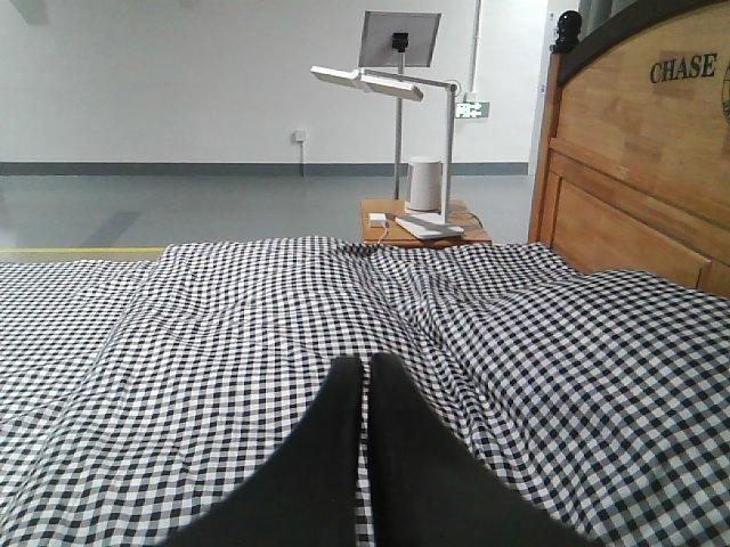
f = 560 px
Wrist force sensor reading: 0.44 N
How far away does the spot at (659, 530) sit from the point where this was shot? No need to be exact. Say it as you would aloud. fifty-six centimetres
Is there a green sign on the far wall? Yes, a green sign is on the far wall.
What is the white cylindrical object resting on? It is resting on the small wooden table beside the bed.
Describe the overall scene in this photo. A bed with a black-and-white checkered cover fills most of the view, with a carved wooden headboard on the right. Beyond it are a small wooden table holding a white lamp and a white cylindrical object, a panel on a stand, and a pale wall above a grey floor. Dark gripper fingers reach in from the bottom.
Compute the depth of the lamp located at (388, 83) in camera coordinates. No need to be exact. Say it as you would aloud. one hundred fifty centimetres
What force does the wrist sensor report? The wrist sensor reports a force of 0.44 N.
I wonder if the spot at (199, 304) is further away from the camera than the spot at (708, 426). yep
